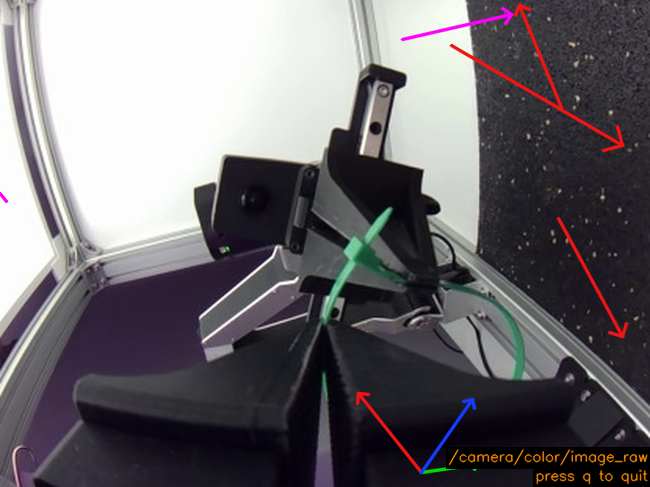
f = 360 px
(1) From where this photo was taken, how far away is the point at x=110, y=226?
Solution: 29.0 in
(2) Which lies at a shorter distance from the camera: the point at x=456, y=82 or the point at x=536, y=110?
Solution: the point at x=536, y=110
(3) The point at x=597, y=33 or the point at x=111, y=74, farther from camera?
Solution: the point at x=111, y=74
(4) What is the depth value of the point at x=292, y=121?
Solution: 29.1 in
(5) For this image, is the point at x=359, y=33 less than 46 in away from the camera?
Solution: yes
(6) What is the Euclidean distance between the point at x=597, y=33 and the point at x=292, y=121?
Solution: 24.9 in
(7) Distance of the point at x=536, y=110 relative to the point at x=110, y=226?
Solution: 33.6 in
